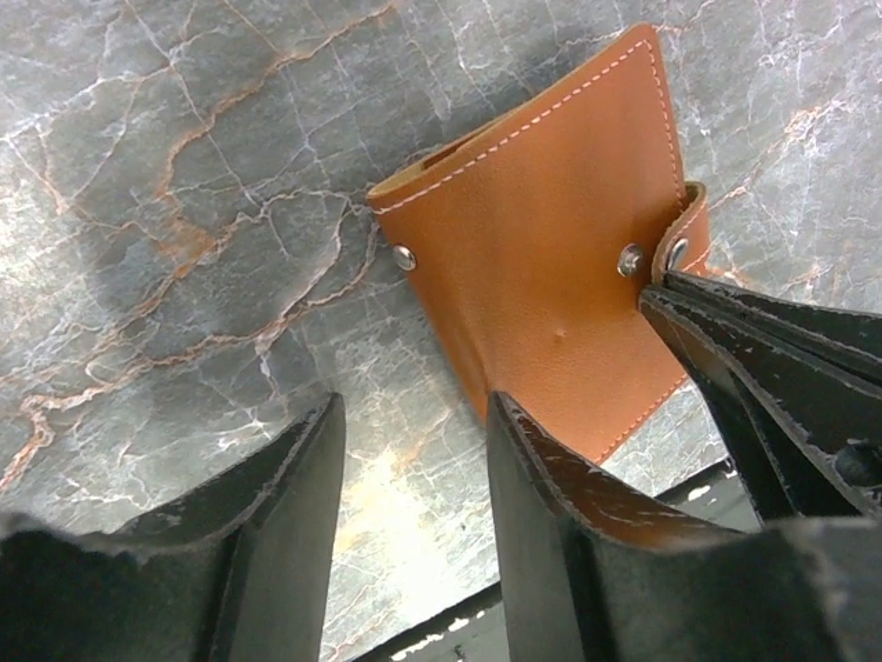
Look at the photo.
So if I just push forward from here, do I pass within 0.025 m of the card holder at x=550, y=203?
a) No
b) Yes

a

Along the gripper's forward direction, how far do the fingertips have left to the card holder at x=550, y=203?
a) 0.051 m
b) 0.030 m
c) 0.087 m
d) 0.018 m

b

